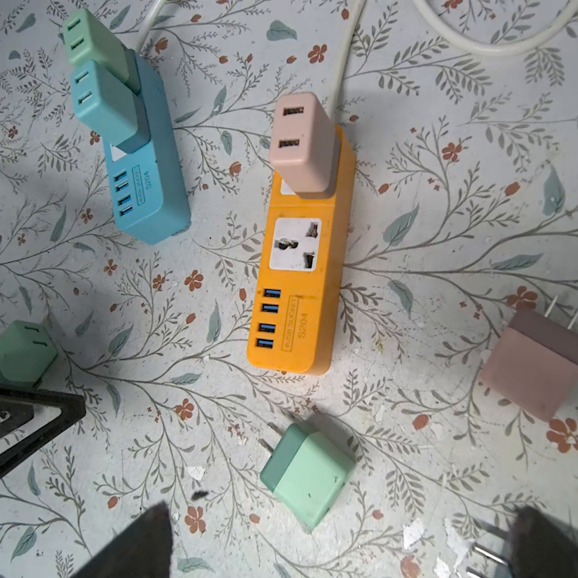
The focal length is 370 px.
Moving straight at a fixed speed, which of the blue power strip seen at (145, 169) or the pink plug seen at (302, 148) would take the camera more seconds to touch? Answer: The blue power strip
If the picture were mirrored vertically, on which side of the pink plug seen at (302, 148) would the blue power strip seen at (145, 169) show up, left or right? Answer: Left
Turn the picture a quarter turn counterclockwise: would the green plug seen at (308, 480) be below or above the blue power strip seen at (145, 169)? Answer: Above
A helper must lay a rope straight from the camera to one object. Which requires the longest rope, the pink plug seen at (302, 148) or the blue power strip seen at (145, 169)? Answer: The blue power strip
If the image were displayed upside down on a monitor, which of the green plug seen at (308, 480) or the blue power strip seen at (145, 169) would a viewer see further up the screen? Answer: The green plug
